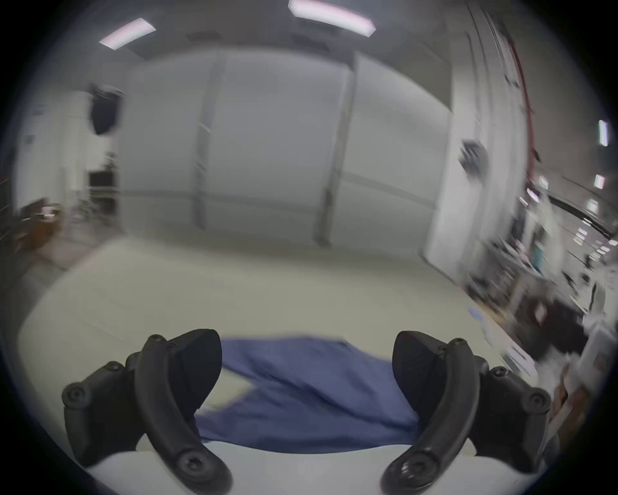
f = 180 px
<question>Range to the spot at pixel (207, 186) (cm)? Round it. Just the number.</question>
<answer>130</answer>
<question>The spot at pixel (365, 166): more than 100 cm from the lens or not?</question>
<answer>Yep</answer>
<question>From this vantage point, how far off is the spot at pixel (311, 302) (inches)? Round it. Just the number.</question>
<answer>25</answer>
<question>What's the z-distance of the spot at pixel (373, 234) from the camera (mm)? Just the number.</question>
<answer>1533</answer>
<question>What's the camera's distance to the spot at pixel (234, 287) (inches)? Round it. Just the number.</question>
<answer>24</answer>
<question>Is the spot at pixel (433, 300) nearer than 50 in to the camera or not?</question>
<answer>Yep</answer>
